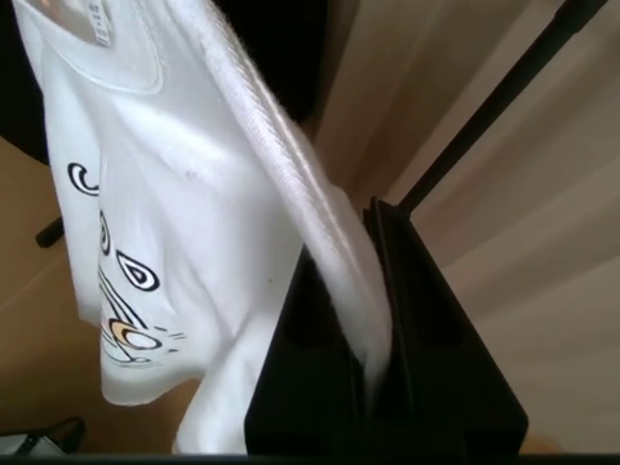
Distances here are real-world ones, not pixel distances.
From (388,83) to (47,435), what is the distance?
0.907 meters

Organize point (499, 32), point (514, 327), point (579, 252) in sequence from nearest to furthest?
1. point (499, 32)
2. point (579, 252)
3. point (514, 327)

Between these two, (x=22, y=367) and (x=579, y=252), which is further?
(x=22, y=367)

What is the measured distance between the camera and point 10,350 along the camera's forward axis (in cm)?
109.6

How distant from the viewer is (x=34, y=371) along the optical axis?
108.8 centimetres

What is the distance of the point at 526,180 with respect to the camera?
0.684 metres

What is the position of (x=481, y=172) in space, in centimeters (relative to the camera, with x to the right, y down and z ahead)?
(31.1, -10.9, 73.8)

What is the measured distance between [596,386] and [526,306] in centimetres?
29.0

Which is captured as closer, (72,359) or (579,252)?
(579,252)

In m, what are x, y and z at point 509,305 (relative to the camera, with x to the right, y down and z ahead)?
(0.465, 0.170, 0.941)

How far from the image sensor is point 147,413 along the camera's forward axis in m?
1.107

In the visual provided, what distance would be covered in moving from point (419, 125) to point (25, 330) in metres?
1.131

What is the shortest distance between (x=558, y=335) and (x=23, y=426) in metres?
1.289

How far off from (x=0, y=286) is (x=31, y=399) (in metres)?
0.329

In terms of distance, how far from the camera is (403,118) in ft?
2.446

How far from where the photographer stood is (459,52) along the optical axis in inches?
23.24

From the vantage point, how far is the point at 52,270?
1.216m

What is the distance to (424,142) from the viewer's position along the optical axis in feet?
2.431

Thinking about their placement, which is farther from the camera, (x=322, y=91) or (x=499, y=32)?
(x=322, y=91)

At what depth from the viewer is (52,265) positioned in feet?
4.008

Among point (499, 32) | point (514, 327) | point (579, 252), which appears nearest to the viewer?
point (499, 32)

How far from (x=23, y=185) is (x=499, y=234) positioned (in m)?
1.376

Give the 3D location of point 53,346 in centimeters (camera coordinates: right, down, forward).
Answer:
(-68.8, 30.8, 112.7)
